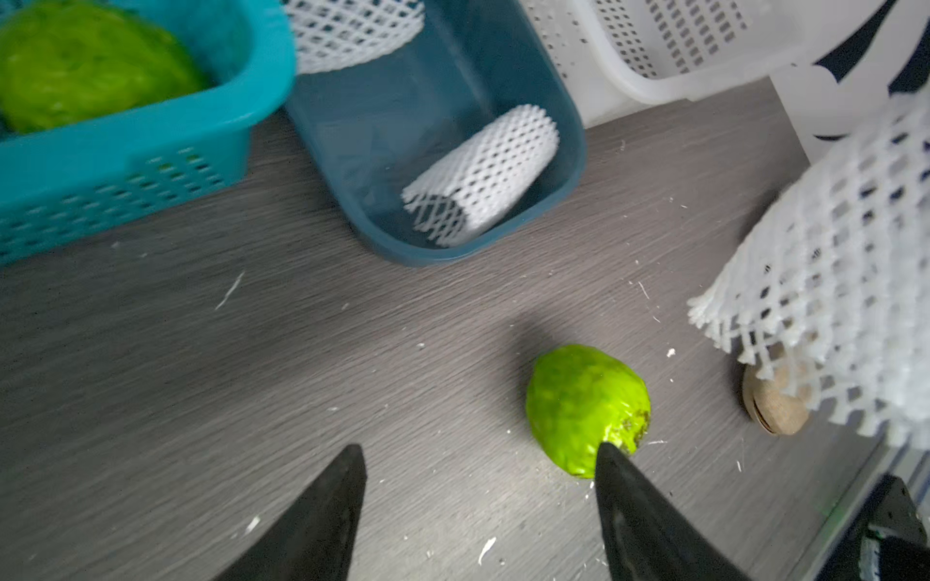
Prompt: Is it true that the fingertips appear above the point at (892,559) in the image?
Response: Yes.

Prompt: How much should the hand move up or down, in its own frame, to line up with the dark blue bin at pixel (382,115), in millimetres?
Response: The gripper should go 81 millimetres up.

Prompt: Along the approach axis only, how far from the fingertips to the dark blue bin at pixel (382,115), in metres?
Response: About 0.193 metres.

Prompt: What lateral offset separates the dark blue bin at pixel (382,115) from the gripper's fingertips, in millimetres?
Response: Approximately 64 millimetres left.

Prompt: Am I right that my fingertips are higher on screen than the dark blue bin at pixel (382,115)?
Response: No.

